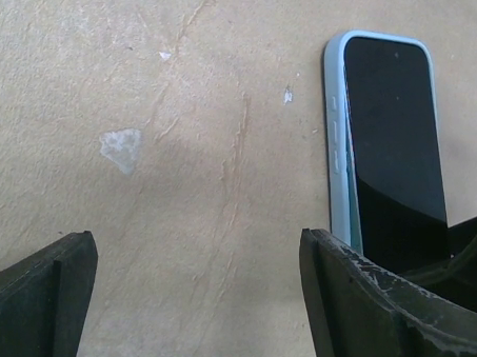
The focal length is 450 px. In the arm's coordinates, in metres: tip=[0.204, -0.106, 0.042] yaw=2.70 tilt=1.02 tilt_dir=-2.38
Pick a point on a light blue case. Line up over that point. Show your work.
Light blue case: at (341, 155)
Where the gripper would land: (157, 234)
Error right in the picture ≈ 0.086 m
Error up in the picture ≈ 0.036 m
Picture right, in the arm's axes = (cos(yaw), sin(yaw)) = (cos(2.70), sin(2.70)) = (-0.904, 0.427)
Picture up, in the arm's axes = (-sin(yaw), cos(yaw)) = (-0.427, -0.904)
Move = error right × picture right + error up × picture up = 0.086 × (-0.904, 0.427) + 0.036 × (-0.427, -0.904) = (-0.093, 0.004) m
Target = tip + move = (0.204, -0.106) + (-0.093, 0.004) = (0.111, -0.102) m
Distance to move = √((-0.093)² + 0.004²) = 0.093 m
Lined up before the move (within 0.02 m)? 0.093 ≥ 0.02, so no
